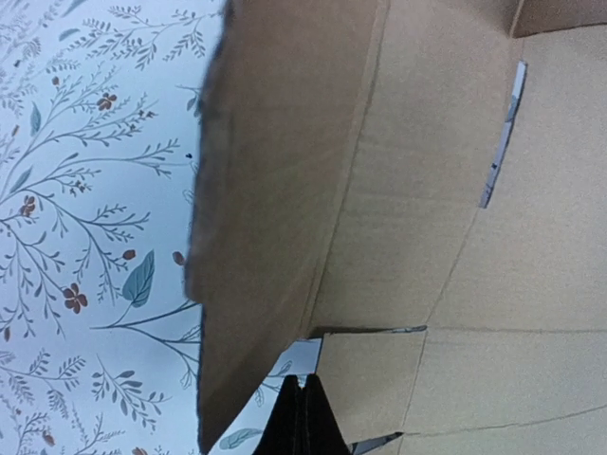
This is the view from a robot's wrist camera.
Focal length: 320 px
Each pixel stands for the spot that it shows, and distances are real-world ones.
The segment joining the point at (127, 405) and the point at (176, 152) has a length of 15.1 cm.
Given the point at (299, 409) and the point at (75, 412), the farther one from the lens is the point at (75, 412).
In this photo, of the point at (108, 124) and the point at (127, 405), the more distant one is the point at (108, 124).
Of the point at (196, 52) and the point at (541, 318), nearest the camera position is the point at (541, 318).
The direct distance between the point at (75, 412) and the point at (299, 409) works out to 17.9 cm.
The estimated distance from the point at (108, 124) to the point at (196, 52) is 7.2 cm.
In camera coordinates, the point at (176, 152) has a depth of 17.0 cm.
